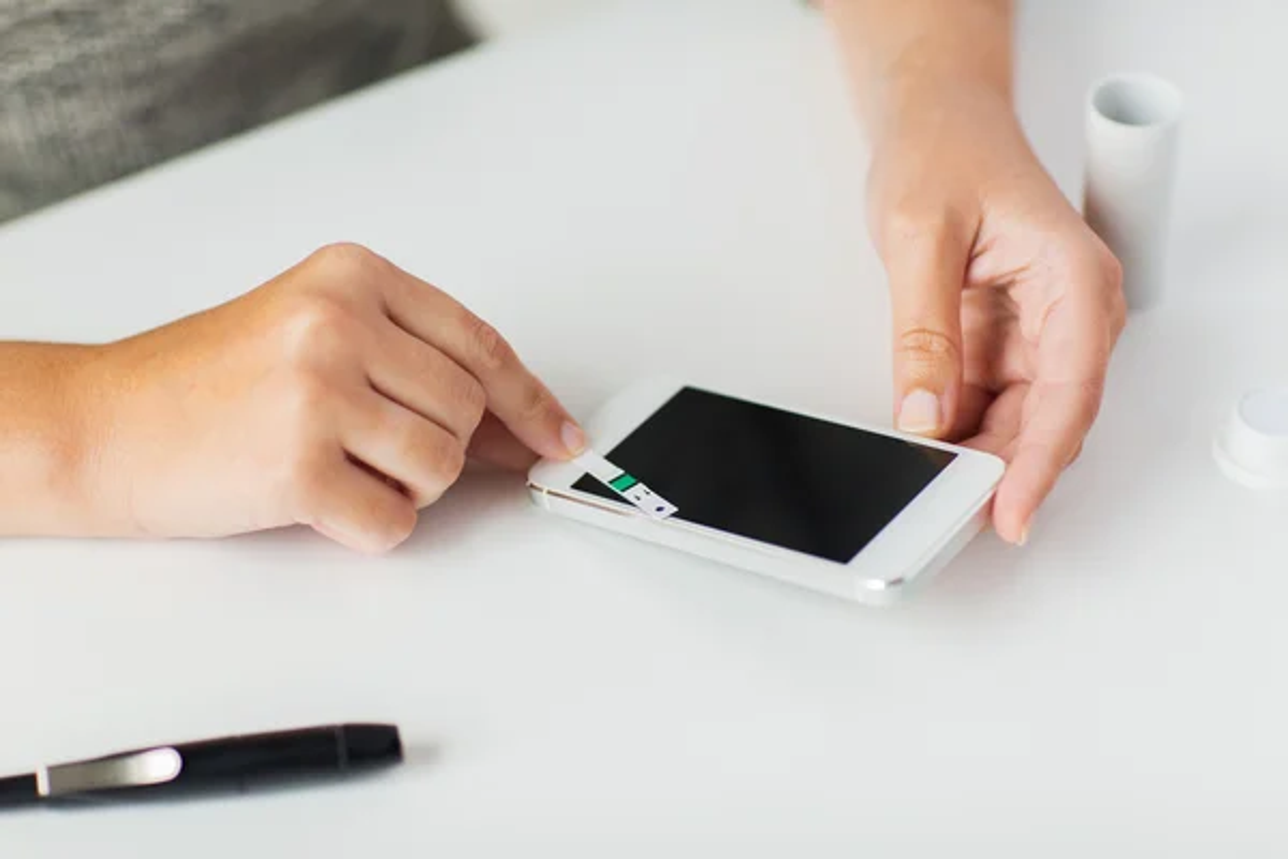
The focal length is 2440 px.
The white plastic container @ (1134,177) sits 68 cm from the camera.
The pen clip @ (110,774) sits 57 cm from the camera.
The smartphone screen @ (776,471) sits 63 cm from the camera.
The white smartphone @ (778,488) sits 62 cm from the camera.
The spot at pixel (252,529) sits 64 cm from the camera.
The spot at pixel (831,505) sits 61 cm from the camera.
